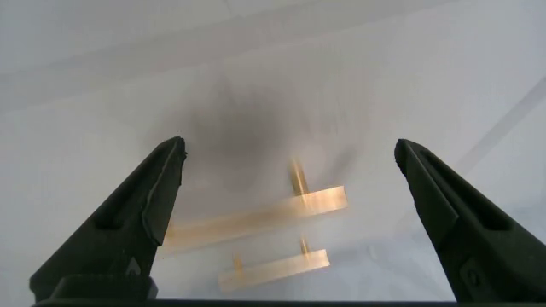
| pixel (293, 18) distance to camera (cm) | 14.0 |
